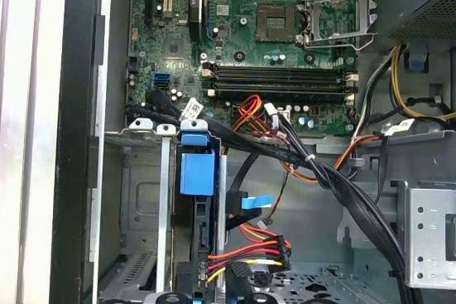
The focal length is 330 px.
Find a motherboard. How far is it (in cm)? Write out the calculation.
Pixel: (219, 16)
Endpoints: (130, 38), (345, 42)
Size in the image = sqrt((345 - 130)^2 + (42 - 38)^2) = 215 px
Real size: about 22.8 cm
Depth = focal length * real size / size in the image = 330 * 22.8 / 215 = 35.0 cm
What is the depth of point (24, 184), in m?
0.375
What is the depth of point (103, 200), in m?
0.289
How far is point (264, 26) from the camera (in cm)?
35.3
